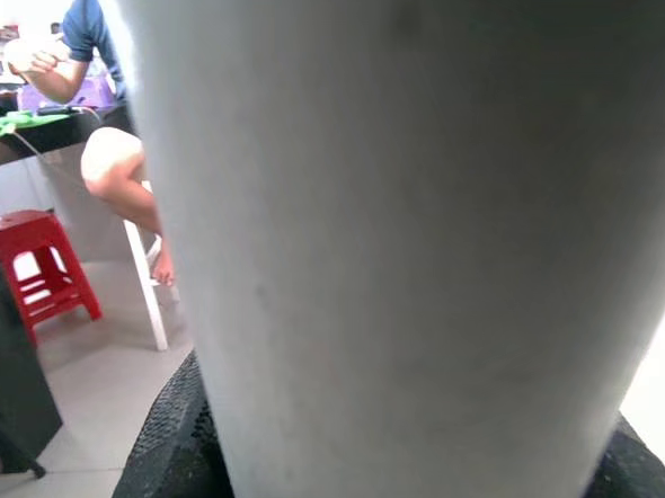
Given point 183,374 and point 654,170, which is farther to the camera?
point 183,374

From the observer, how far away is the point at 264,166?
46 mm

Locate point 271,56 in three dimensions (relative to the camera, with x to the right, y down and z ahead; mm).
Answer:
(-6, -18, 42)

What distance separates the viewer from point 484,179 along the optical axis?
1.72 inches

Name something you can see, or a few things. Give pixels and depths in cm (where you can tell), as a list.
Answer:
- red stool (37, 261)
- leg (415, 238): 4.6 cm
- seated person (89, 49)

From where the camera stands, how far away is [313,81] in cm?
4.2

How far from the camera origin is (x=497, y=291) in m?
0.049

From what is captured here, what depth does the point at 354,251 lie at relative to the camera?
0.156 ft

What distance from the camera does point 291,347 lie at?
0.054 m

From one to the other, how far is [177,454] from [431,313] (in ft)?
0.130

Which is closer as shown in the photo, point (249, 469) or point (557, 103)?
point (557, 103)

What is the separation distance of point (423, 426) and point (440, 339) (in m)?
0.012

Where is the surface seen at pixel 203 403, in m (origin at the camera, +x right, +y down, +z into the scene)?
(-0.019, 0.023, 0.067)

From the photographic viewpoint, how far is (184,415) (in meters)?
0.065

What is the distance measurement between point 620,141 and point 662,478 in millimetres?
49

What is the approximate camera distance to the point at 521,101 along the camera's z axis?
0.134 feet

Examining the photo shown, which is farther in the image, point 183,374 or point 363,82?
point 183,374
